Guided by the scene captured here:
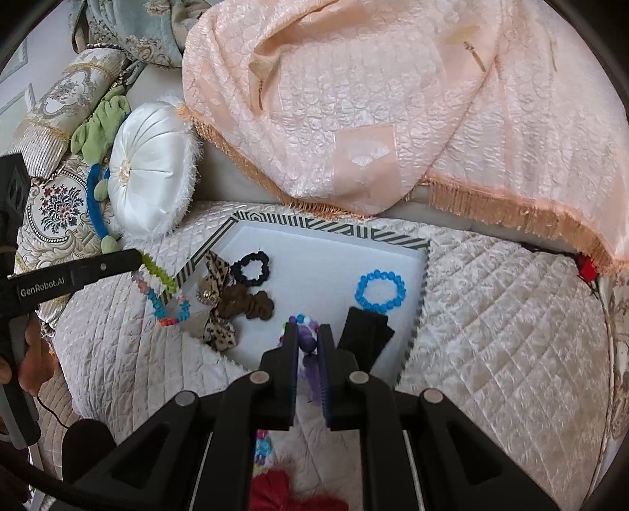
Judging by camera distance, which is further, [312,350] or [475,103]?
[475,103]

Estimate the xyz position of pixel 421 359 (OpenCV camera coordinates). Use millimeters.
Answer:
(121, 95, 216)

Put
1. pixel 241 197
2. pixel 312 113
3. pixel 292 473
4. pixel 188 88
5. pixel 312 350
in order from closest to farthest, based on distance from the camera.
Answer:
pixel 312 350, pixel 292 473, pixel 312 113, pixel 188 88, pixel 241 197

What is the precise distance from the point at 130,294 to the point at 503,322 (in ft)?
2.022

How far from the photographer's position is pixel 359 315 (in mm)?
235

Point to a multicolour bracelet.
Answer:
(162, 292)

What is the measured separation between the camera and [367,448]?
4.8cm

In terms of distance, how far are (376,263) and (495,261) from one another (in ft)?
0.612

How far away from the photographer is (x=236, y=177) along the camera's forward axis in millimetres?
529

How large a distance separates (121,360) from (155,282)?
0.553 feet

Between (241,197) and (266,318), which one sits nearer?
(266,318)

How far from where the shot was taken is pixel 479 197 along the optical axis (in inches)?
10.19

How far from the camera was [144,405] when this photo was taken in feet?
0.744

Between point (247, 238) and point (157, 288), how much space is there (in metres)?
0.196

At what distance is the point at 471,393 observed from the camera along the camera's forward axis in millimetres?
173

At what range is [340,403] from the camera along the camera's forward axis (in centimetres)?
7.0

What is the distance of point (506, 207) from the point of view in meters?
0.242

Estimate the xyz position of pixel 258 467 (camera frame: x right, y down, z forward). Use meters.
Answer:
(-0.044, 0.190, 0.168)
